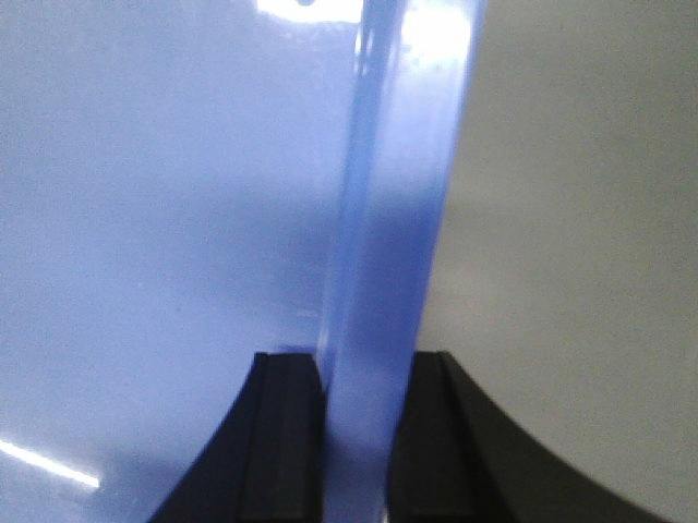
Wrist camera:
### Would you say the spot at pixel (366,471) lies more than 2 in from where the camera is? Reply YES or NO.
YES

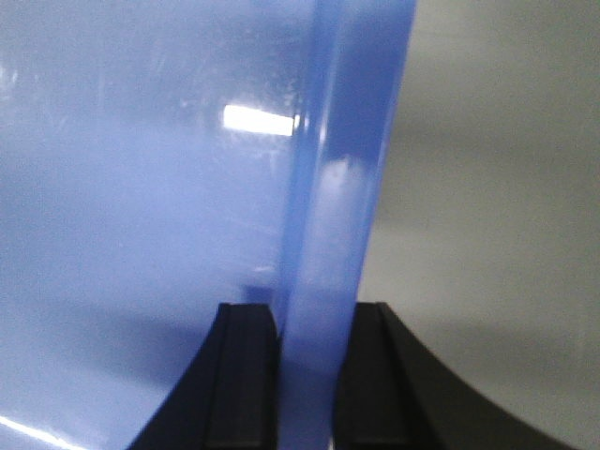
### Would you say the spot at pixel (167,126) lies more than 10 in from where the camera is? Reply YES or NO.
NO

